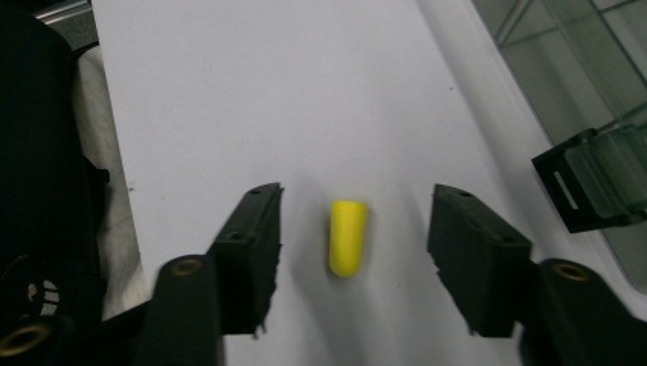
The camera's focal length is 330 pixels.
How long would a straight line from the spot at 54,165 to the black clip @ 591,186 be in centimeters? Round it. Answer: 23cm
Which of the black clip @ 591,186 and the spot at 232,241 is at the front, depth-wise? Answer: The spot at 232,241
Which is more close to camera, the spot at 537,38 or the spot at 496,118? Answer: The spot at 537,38
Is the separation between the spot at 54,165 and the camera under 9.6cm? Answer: Nope
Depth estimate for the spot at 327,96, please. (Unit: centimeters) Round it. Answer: 13cm
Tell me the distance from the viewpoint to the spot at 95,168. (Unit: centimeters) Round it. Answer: 21cm
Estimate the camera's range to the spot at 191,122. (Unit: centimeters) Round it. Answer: 13cm
